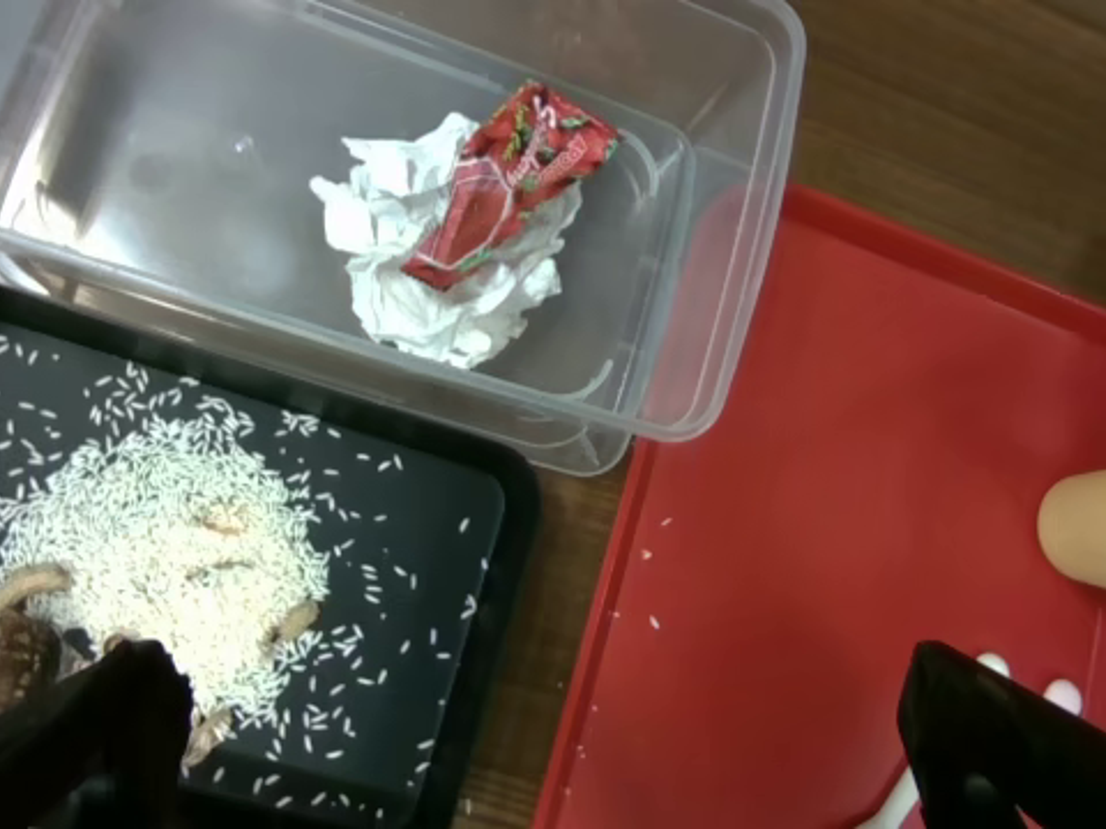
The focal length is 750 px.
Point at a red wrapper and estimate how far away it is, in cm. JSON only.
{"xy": [547, 141], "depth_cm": 35.4}
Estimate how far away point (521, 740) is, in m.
0.340
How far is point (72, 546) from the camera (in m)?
0.312
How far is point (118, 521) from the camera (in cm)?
31.7
